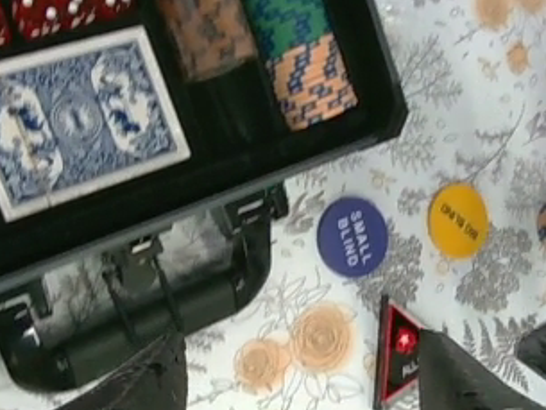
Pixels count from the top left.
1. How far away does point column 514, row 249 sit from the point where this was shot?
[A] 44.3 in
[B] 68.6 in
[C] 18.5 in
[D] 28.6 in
[C]
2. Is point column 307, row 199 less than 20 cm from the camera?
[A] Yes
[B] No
[B]
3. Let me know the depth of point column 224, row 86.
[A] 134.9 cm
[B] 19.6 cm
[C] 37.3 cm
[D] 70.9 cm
[C]
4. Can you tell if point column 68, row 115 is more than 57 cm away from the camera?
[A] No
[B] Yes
[A]
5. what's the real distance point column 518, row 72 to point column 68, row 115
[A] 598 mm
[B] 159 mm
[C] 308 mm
[C]
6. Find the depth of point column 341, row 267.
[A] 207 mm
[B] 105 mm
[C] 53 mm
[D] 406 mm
[D]
